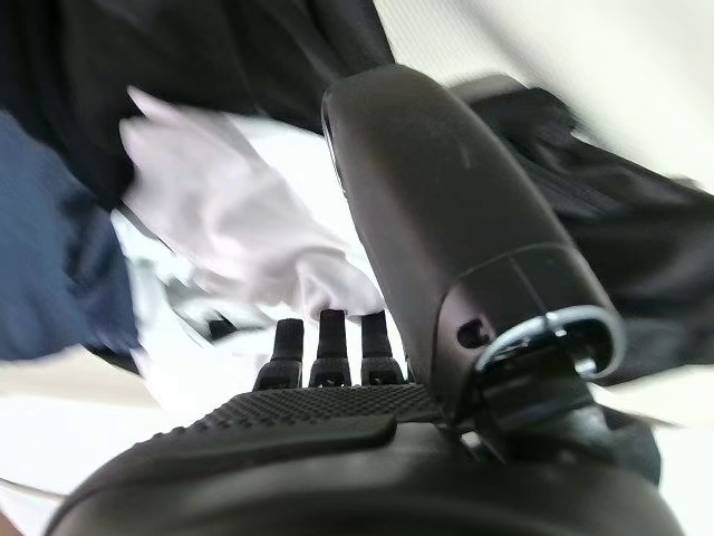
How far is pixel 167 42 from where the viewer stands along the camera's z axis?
0.491 ft

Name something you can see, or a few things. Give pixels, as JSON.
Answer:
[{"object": "white garment", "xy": [245, 233]}]
